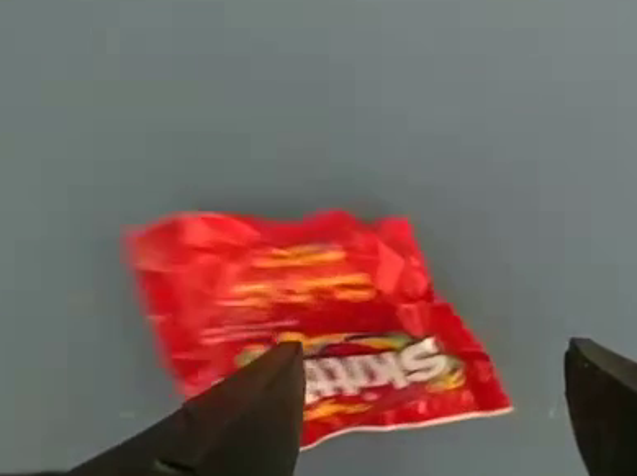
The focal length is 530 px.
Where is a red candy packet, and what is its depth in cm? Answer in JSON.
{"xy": [252, 283], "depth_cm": 11.9}
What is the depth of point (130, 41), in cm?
11.5
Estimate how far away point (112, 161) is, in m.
0.12
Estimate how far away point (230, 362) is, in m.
0.12
